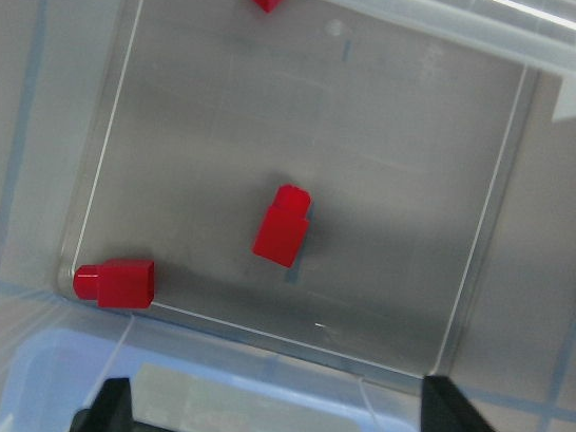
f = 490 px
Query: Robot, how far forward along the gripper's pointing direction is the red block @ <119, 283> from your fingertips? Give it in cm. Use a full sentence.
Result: Depth-wise, along the approach, the red block @ <119, 283> lies in front of the fingers by 19.3 cm.
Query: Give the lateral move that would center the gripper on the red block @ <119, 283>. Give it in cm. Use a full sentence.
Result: Centering the tool tip on the red block @ <119, 283> calls for a sideways translation of 10.1 cm to the left.
